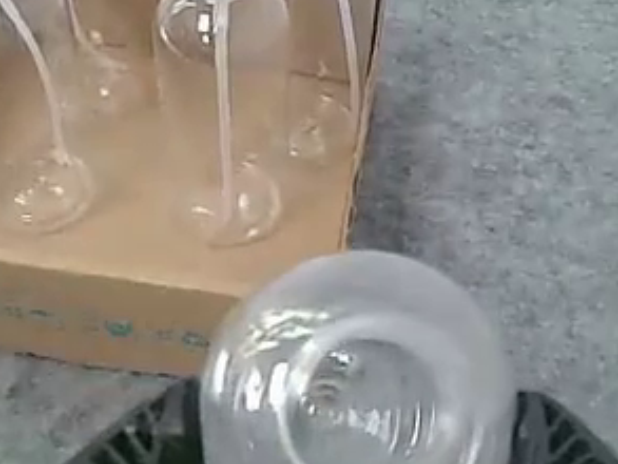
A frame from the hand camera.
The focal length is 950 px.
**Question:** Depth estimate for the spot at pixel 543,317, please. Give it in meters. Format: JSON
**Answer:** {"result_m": 0.323}

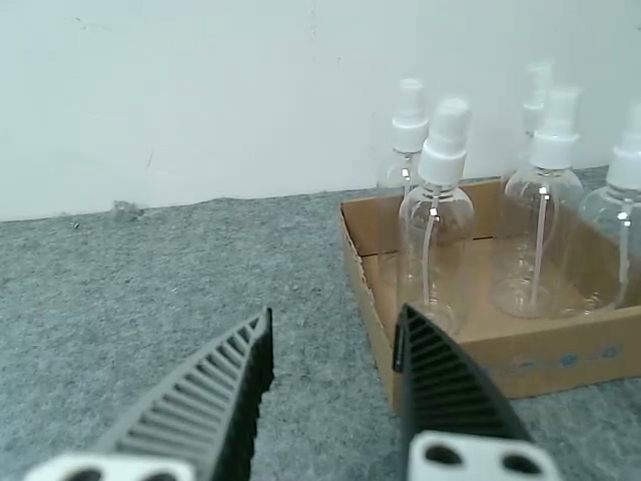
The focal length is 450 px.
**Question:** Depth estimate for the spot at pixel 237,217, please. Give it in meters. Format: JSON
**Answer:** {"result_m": 0.522}

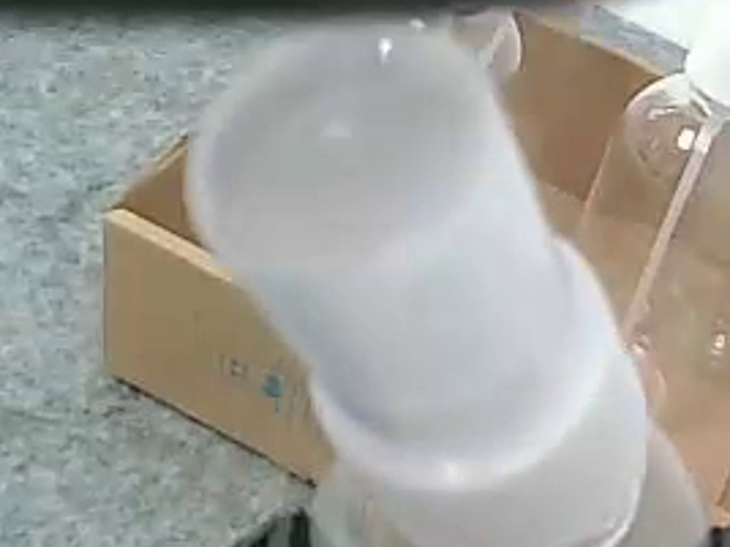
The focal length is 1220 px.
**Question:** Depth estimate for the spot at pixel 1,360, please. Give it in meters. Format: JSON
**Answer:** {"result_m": 0.308}

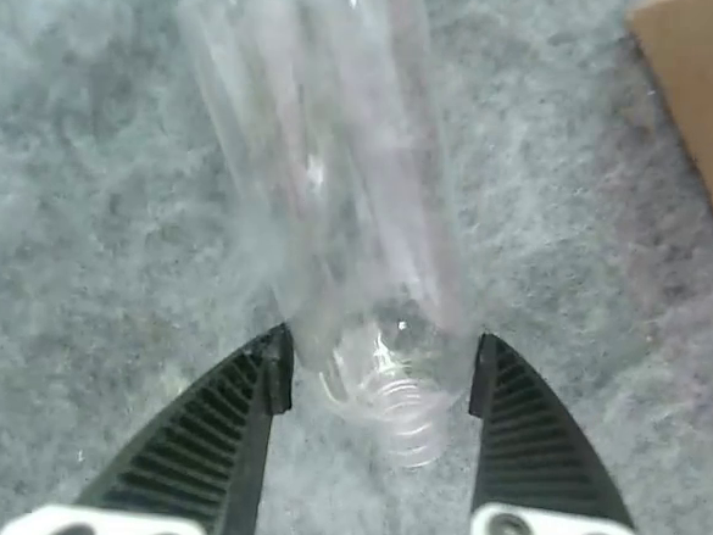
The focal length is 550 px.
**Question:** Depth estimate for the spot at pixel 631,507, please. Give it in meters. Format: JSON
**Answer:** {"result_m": 0.167}

